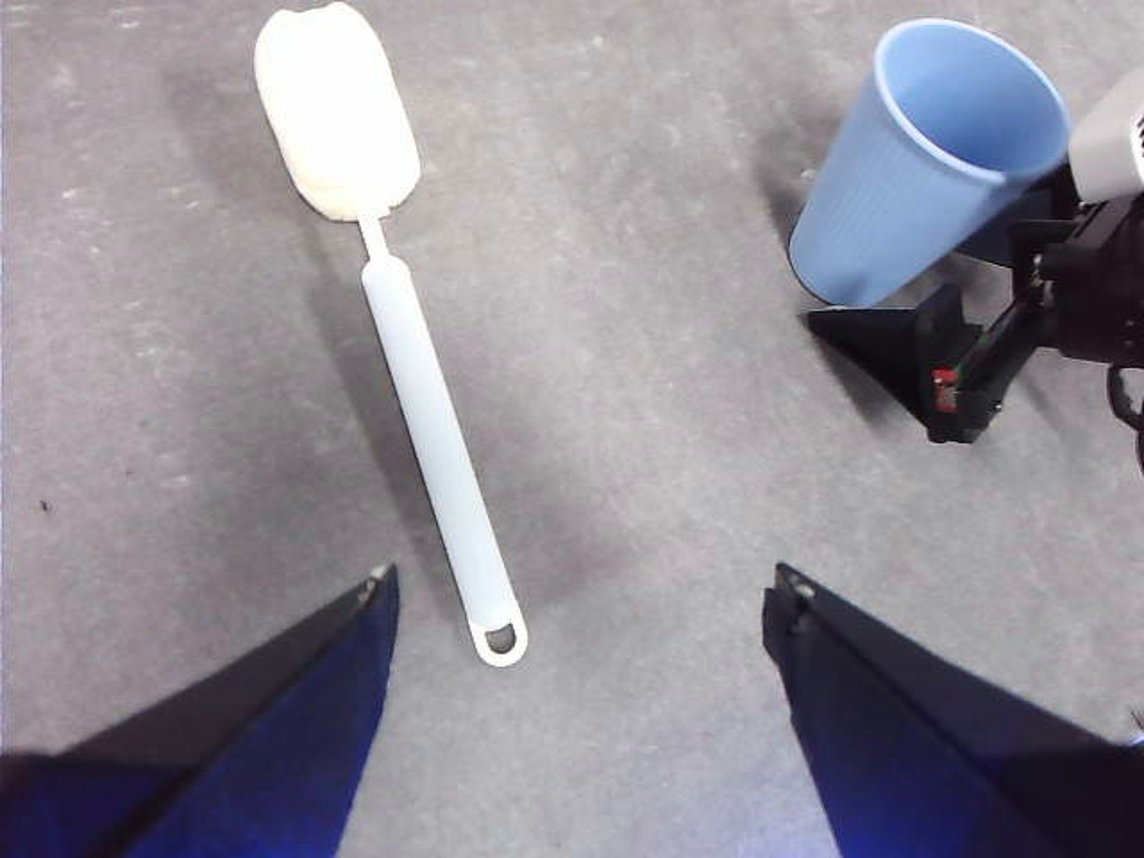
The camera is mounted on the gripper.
From this photo, how wide is the brush handle, in mm?
=> 18 mm
real length of the brush handle?
A. 605 mm
B. 88 mm
C. 318 mm
D. 168 mm
=> D
